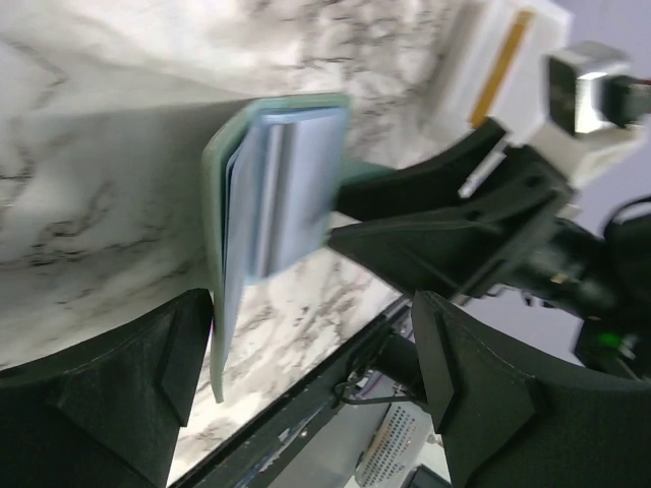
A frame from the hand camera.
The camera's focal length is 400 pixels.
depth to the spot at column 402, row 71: 28.7cm
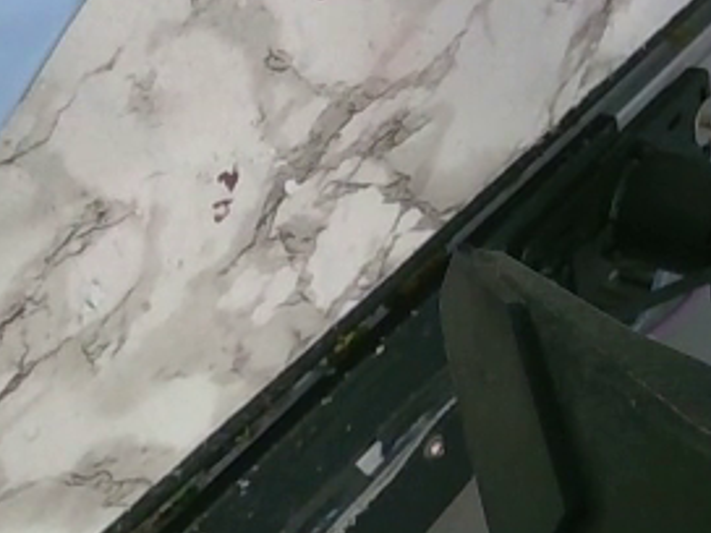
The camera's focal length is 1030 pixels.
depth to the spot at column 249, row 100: 36.4cm
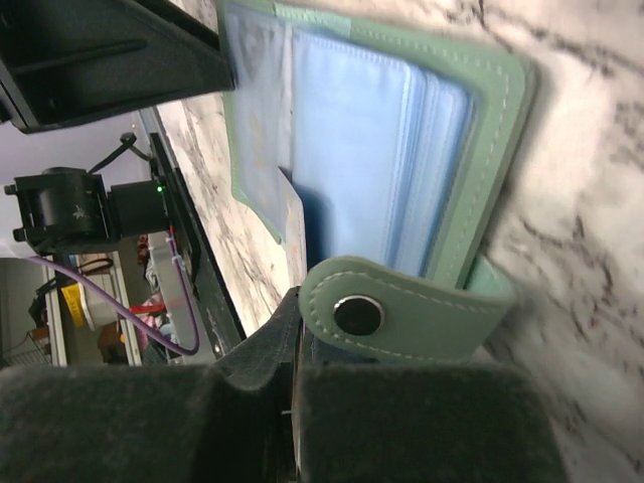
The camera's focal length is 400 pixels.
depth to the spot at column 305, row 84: 12.5cm
